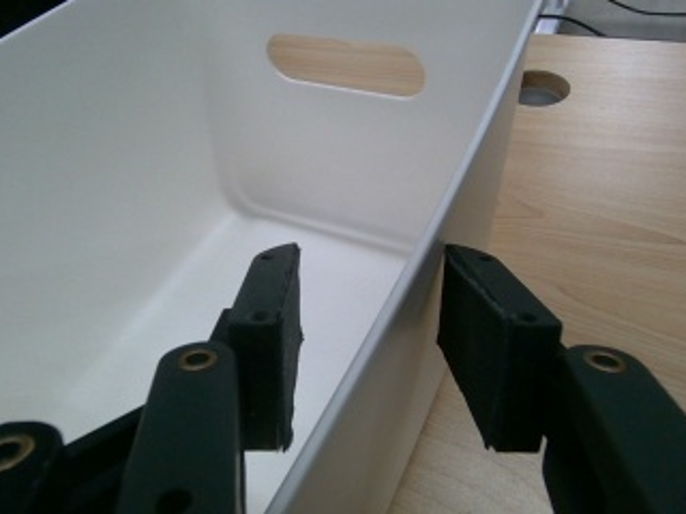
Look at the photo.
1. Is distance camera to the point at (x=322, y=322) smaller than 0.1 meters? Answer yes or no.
No.
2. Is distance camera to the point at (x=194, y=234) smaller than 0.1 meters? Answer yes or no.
No.
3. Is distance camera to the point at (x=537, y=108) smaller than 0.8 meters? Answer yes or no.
Yes.
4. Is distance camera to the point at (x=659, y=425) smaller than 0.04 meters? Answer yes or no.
No.
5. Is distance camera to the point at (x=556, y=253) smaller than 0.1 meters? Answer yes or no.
No.
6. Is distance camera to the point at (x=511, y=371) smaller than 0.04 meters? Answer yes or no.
No.
